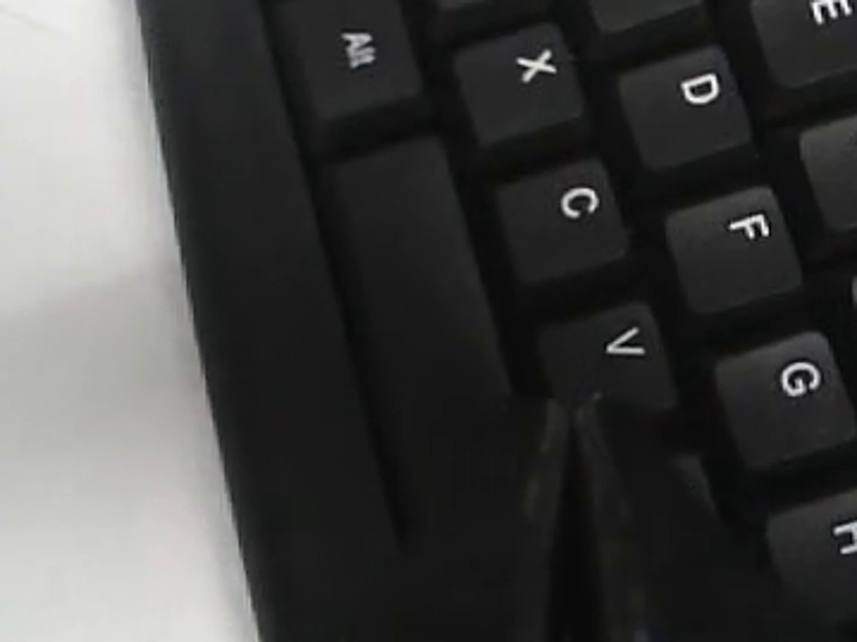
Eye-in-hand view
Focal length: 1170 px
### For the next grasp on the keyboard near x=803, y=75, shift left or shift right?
right

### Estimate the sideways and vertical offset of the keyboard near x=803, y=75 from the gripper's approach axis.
30 mm right, 39 mm up

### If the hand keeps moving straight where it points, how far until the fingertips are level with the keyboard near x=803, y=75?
44 mm

